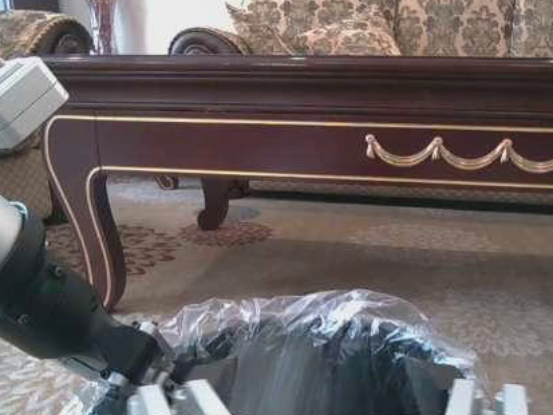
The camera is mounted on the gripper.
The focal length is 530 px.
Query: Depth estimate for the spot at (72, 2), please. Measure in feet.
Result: 10.1 feet
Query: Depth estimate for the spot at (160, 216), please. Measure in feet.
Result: 6.2 feet
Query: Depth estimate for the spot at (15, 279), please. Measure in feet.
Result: 0.8 feet
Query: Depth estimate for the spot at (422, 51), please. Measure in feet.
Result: 8.0 feet
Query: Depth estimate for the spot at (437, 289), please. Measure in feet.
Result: 4.0 feet
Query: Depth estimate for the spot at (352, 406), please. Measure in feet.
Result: 1.1 feet
